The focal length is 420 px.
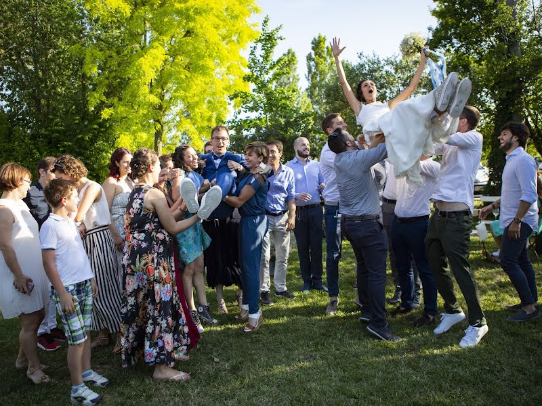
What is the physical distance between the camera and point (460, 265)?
4.09m

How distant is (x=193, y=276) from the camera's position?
5028 mm

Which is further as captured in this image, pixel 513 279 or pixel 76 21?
pixel 76 21

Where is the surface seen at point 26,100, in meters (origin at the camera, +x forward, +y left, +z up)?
(13.38, 7.77, 3.27)

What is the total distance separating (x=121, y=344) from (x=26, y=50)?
42.8 feet

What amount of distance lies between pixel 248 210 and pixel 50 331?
8.53ft

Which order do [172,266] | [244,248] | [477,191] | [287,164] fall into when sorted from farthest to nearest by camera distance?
1. [477,191]
2. [287,164]
3. [244,248]
4. [172,266]

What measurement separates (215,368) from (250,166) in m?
2.04

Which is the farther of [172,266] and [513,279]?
[513,279]

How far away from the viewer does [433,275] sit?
14.6 ft

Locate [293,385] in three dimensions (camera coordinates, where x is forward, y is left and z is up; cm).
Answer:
(346, -19, -149)

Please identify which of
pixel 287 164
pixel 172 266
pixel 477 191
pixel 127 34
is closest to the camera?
pixel 172 266

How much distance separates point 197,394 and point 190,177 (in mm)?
2278

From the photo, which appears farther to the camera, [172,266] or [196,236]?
[196,236]

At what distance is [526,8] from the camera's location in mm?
11509

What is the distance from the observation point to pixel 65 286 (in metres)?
3.29

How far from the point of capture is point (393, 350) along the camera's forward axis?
13.1 ft

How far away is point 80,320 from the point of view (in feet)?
10.9

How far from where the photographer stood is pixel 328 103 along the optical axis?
75.6ft

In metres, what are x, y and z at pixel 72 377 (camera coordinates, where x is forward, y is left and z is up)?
(3.31, 1.56, -1.38)

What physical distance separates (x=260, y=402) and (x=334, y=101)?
20.8 meters

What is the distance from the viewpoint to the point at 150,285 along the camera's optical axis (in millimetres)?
3658

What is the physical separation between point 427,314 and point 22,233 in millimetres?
4127
